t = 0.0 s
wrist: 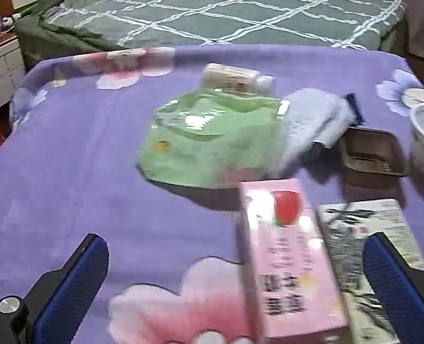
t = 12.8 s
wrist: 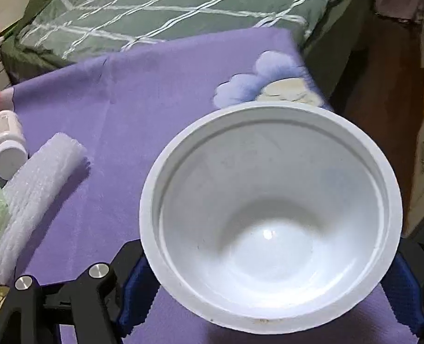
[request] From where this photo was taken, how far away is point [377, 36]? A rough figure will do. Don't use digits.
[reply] one hundred eighty-four centimetres
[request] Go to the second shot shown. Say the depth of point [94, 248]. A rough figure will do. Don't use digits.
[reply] twenty centimetres
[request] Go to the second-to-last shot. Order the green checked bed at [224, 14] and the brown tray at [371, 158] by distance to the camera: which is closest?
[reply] the brown tray
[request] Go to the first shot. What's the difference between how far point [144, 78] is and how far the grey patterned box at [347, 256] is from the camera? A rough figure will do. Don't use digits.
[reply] twenty-five centimetres
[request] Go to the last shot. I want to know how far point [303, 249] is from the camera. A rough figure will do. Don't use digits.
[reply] thirteen centimetres
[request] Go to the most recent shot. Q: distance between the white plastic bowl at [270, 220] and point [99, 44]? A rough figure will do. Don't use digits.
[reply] ninety-seven centimetres
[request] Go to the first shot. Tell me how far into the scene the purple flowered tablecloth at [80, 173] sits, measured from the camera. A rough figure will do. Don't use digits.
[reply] thirty-one centimetres
